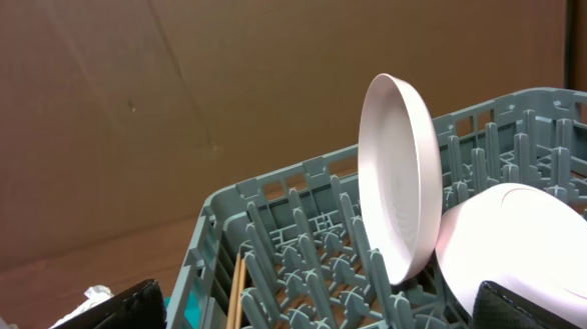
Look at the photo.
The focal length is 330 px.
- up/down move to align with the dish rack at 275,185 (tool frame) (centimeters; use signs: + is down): 12.3
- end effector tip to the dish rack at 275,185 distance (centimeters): 35.8
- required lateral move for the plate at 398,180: right
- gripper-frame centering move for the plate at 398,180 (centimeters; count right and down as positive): [8.0, 6.8]
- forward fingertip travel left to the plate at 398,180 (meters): 0.229
